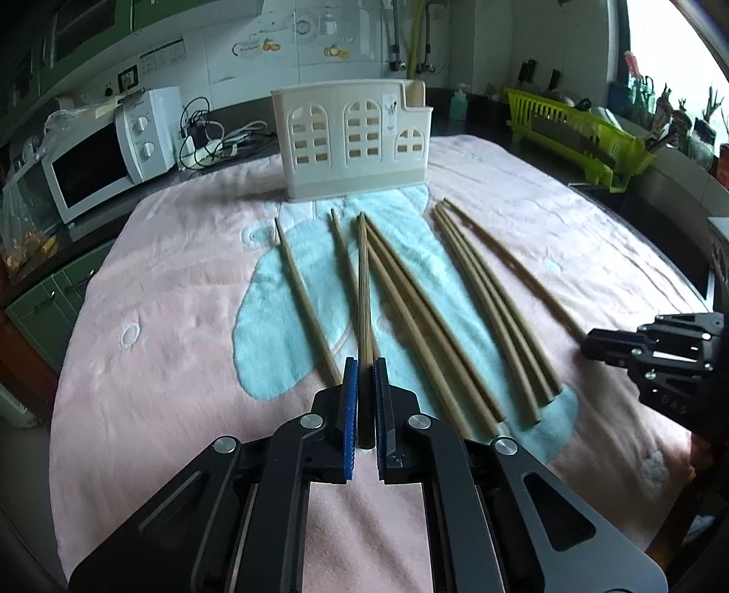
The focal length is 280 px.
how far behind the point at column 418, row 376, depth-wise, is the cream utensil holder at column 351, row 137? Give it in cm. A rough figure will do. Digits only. 12
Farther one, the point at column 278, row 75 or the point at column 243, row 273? point at column 278, row 75
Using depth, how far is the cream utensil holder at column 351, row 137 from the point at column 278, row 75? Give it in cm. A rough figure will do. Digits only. 82
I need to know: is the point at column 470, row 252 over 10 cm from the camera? yes
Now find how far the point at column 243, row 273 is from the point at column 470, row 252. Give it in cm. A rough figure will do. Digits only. 20
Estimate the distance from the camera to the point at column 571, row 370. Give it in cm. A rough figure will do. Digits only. 16
